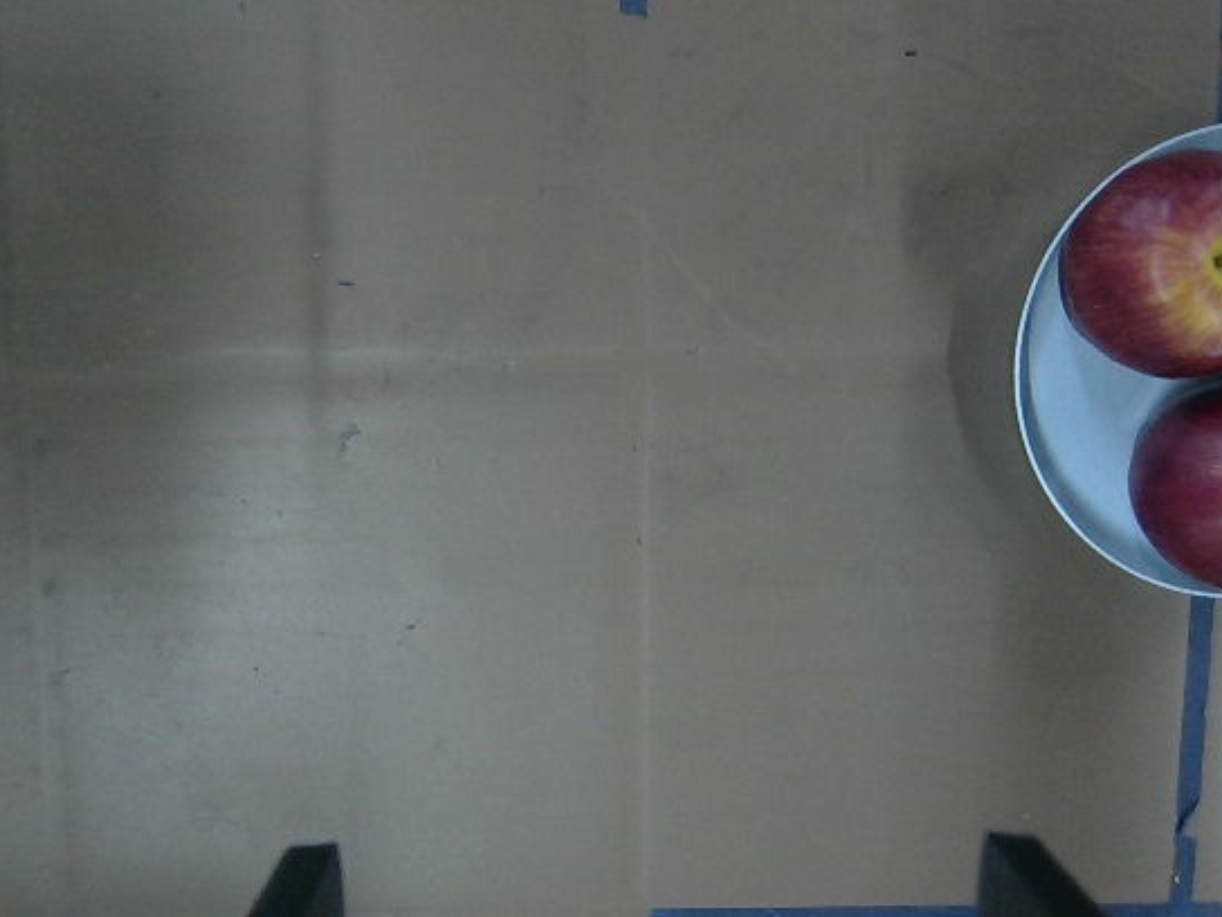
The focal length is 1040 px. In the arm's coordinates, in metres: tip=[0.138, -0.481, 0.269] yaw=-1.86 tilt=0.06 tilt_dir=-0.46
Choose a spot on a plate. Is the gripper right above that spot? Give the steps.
Plate: at (1083, 407)
Going straight down, the gripper lands at: (606, 601)
Offset right in the image ≈ 0.190 m
Offset up in the image ≈ 0.075 m
Image right, in the arm's axes = (cos(yaw), sin(yaw)) = (cos(-1.86), sin(-1.86)) = (-0.285, -0.958)
Image up, in the arm's axes = (-sin(yaw), cos(yaw)) = (0.958, -0.285)
Move = offset right · image right + offset up · image up = 0.190 · (-0.285, -0.958) + 0.075 · (0.958, -0.285) = (0.018, -0.203) m
Goal = tip + move = (0.138, -0.481) + (0.018, -0.203) = (0.156, -0.684) m
Length of the move = √(0.018² + (-0.203)²) = 0.204 m
Lined up (within 0.02 m)? 0.204 ≥ 0.02, so no
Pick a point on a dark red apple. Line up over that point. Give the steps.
Dark red apple: at (1173, 264)
Going straight down, the gripper lands at: (606, 601)
Offset right in the image ≈ 0.191 m
Offset up in the image ≈ 0.122 m
Image right, in the arm's axes = (cos(yaw), sin(yaw)) = (cos(-1.86), sin(-1.86)) = (-0.285, -0.958)
Image up, in the arm's axes = (-sin(yaw), cos(yaw)) = (0.958, -0.285)
Move = offset right · image right + offset up · image up = 0.191 · (-0.285, -0.958) + 0.122 · (0.958, -0.285) = (0.062, -0.218) m
Goal = tip + move = (0.138, -0.481) + (0.062, -0.218) = (0.200, -0.699) m
Length of the move = √(0.062² + (-0.218)²) = 0.227 m
Lined up already (within 0.02 m)? 0.227 ≥ 0.02, so no
